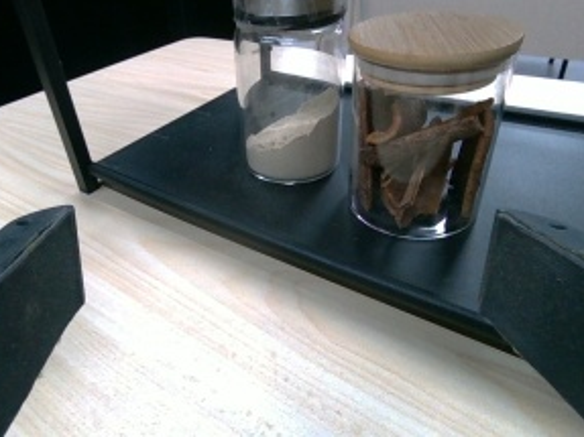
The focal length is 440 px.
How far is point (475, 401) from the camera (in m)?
0.150
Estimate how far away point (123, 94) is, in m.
0.436
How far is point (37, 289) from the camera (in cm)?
6.7
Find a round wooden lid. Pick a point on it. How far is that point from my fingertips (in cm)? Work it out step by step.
Where the fingertips would meet: at (272, 219), depth ≈ 11.2 cm
Round wooden lid: at (416, 41), depth ≈ 17.3 cm
Forward = object depth - fingertip depth = 17.3 - 11.2 = 6.1 cm
Right of the fingertips ≈ 6.1 cm
Down from the fingertips ≈ -6.6 cm
Straight-line distance = sqrt(forward^2 + right^2 + down^2) = sqrt(6.1^2 + 6.1^2 + (-6.6)^2) = 10.9 cm
